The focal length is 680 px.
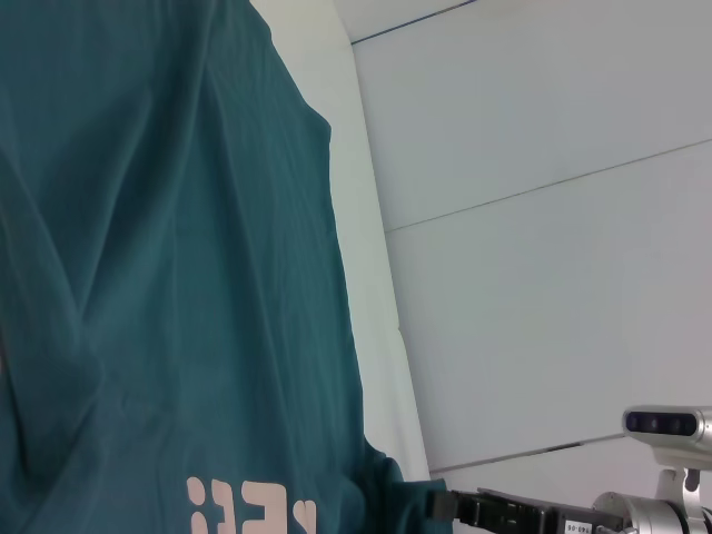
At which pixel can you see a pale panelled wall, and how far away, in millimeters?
[535, 224], 1021 millimeters

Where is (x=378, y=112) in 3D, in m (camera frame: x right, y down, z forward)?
(0.051, -0.276, 1.179)

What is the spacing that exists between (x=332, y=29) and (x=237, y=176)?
0.69 metres

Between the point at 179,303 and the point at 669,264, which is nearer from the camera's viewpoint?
the point at 179,303

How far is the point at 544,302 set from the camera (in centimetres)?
97.7

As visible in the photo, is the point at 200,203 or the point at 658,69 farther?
the point at 658,69

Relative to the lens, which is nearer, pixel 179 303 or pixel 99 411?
pixel 99 411

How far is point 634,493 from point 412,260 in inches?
17.43

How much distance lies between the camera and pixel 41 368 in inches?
8.83

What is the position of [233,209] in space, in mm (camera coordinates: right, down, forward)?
(-75, -40, 439)

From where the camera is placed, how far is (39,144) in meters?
0.27

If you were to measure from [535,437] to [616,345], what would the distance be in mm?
167

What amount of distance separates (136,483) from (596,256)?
2.753 ft

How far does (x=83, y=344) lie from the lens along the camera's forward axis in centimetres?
23.2

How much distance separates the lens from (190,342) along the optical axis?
352mm

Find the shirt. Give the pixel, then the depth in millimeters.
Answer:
(167,278), 342 millimeters

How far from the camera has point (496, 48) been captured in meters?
1.15

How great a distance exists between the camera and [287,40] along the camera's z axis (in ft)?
2.48

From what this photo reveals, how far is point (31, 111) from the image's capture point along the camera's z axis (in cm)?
27.4
